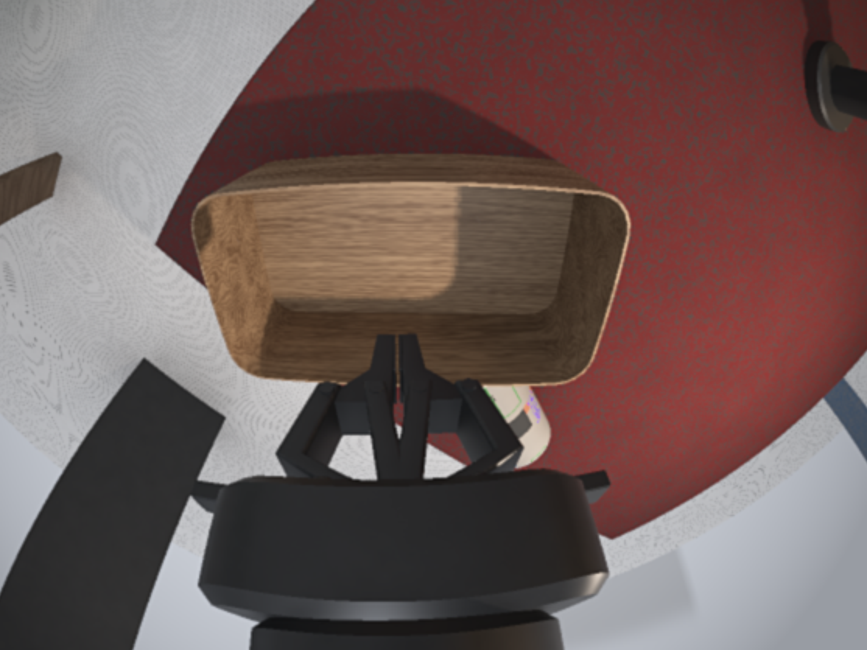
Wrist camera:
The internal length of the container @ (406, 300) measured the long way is 23 cm.
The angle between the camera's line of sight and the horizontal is 54 degrees.
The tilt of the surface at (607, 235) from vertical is 0 degrees.
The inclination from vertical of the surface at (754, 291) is 90 degrees.
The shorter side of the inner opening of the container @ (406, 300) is 12 cm.
